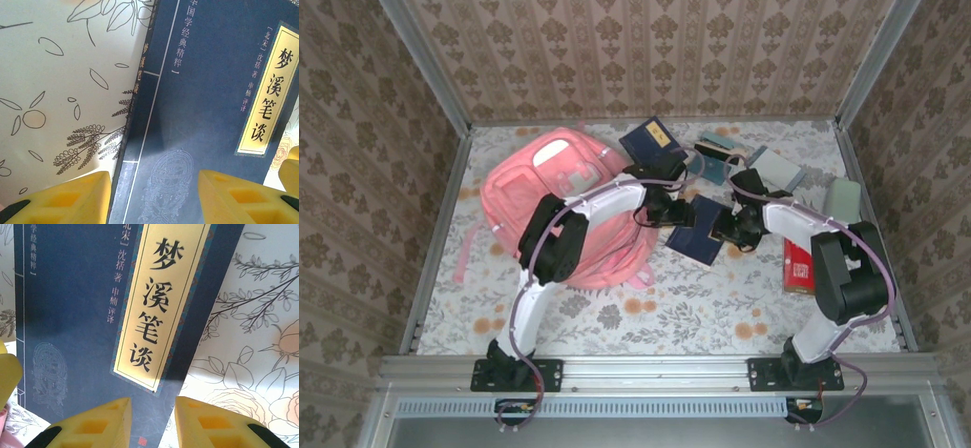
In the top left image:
Q: From the fingertips, how would one move along the gripper's axes to arrive at the gold label seen at 266,98 in cm?
A: 8.2 to the right, 2.4 up and 5.4 forward
